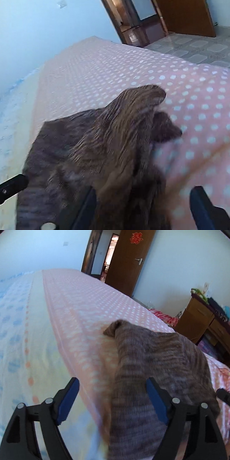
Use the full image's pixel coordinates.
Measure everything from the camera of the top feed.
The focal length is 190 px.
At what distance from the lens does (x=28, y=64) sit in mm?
2108

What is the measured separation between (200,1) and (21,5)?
197.6cm

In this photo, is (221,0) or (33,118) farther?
(221,0)

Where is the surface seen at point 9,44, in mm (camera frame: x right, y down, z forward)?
(-1264, -858, 1941)

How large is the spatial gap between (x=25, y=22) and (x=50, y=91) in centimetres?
184.0

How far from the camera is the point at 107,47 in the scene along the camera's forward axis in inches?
29.87

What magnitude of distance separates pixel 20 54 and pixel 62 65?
153.0 cm

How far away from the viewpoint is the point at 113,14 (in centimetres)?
220.0

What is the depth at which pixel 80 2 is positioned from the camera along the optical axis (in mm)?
2001

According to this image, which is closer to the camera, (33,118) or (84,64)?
(33,118)

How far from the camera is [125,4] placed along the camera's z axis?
11.373ft

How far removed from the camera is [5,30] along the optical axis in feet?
6.09

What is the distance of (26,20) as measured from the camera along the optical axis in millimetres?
1896

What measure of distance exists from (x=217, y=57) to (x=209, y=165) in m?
1.61

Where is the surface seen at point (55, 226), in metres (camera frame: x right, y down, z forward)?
(-0.027, 0.046, 0.070)

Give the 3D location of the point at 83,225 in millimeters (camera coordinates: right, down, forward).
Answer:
(-17, 53, 82)

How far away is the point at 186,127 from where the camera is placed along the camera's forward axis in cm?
21.3

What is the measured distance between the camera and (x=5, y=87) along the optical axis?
2101 millimetres

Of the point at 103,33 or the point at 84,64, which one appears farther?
the point at 103,33

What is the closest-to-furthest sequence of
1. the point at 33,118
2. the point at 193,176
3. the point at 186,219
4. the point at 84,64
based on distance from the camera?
1. the point at 186,219
2. the point at 193,176
3. the point at 33,118
4. the point at 84,64

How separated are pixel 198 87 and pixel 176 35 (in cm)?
255.2

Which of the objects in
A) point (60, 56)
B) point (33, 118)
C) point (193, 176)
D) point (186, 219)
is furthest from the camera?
point (60, 56)

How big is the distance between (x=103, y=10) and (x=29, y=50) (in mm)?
983
